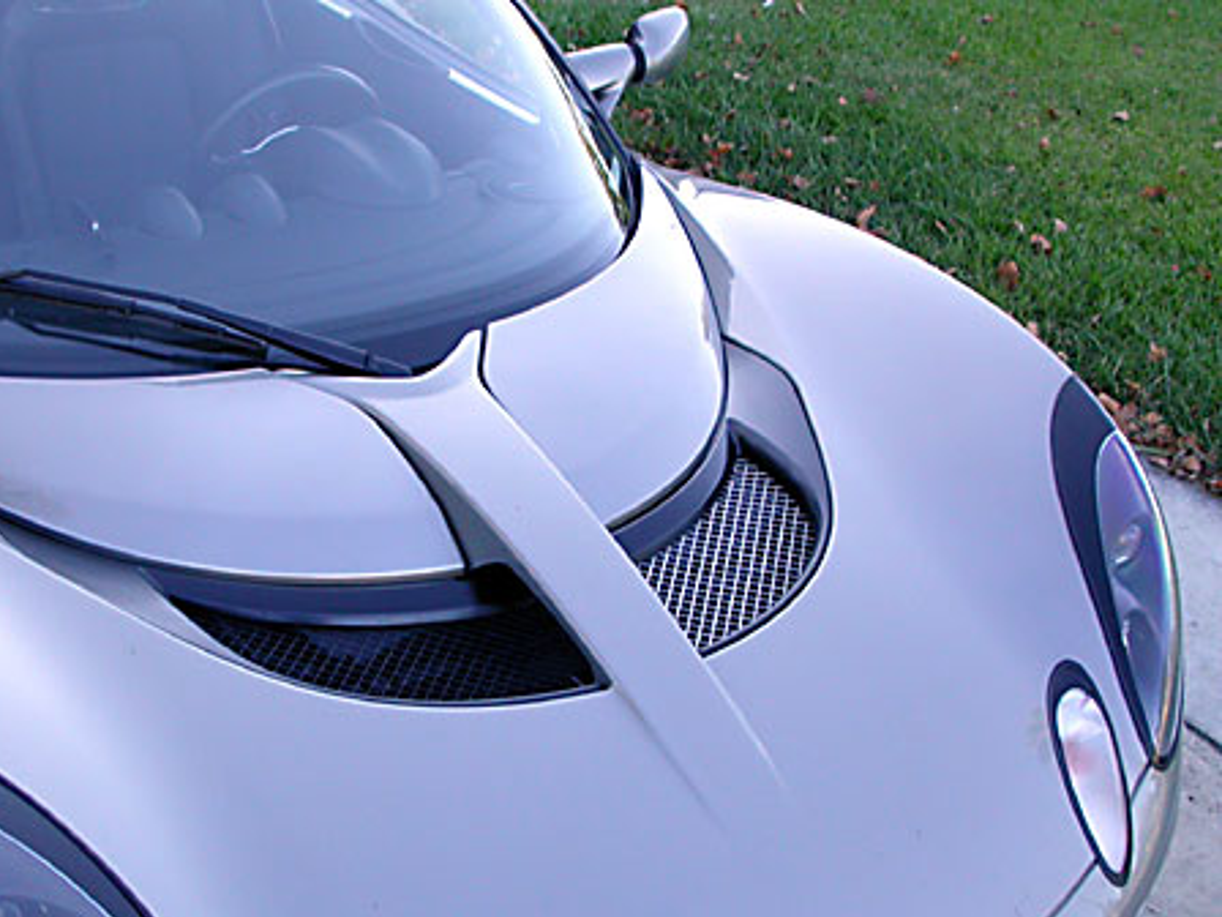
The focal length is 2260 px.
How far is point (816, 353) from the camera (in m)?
2.64
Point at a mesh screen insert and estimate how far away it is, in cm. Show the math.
Pixel: (735, 558)
Edge pixels: (680, 626), (786, 489)
Span in pixels = √((786 - 680)² + (626 - 489)²) = 173 px
Actual span ≈ 17.7 cm
Distance = focal length · actual span / span in pixels = 2260 · 17.7 / 173 = 231.2 cm
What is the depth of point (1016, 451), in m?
2.52
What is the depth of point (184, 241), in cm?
243.3
